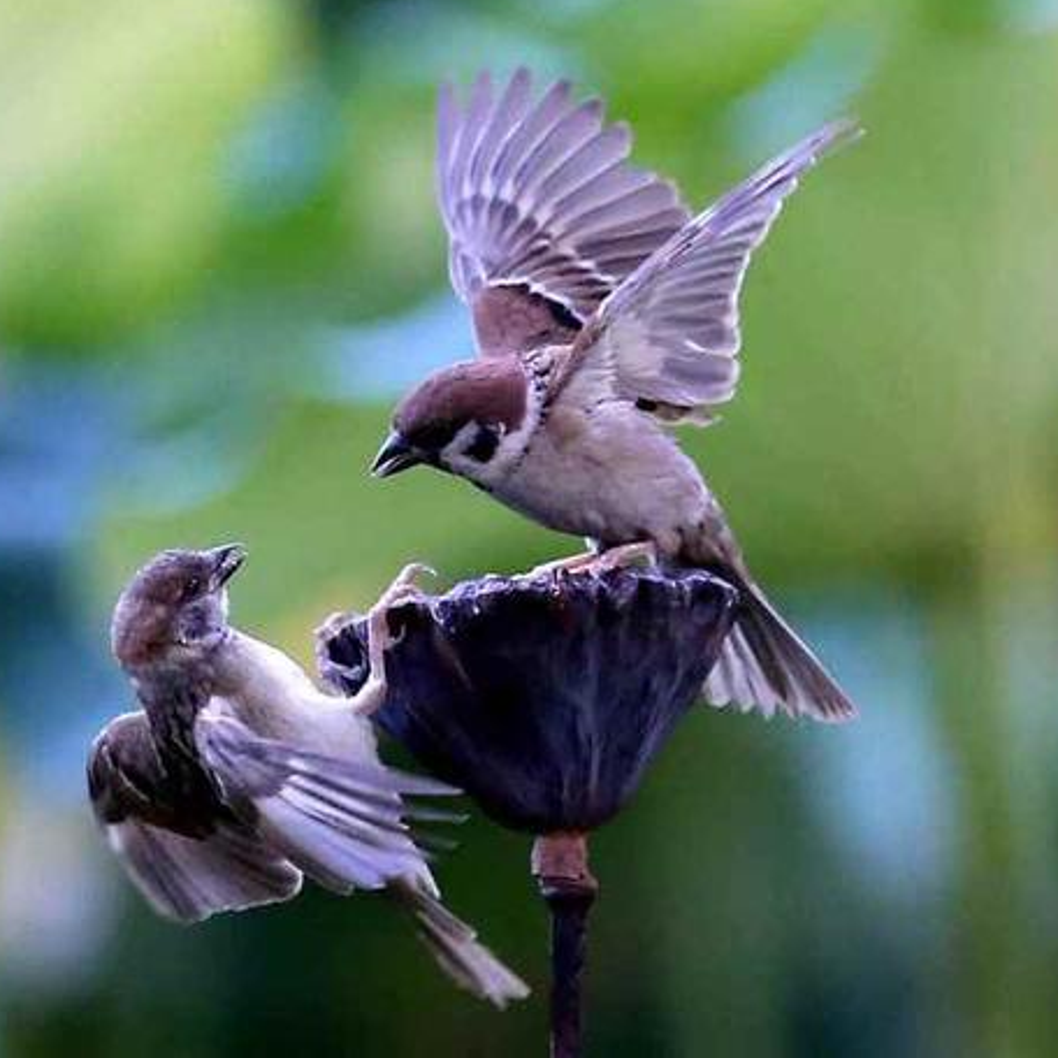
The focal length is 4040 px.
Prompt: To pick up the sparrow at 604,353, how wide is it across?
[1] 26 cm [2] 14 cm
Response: 2

